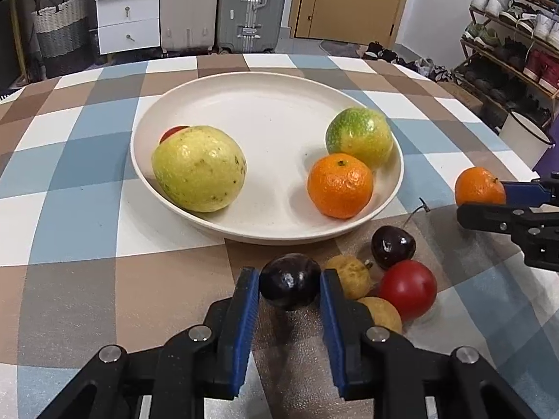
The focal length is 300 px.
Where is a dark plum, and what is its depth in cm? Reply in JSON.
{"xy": [290, 287], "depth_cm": 12.0}
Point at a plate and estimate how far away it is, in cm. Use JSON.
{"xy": [268, 99], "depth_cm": 31.9}
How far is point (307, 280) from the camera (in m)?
0.123
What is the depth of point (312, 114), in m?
0.321
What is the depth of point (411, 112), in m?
0.402
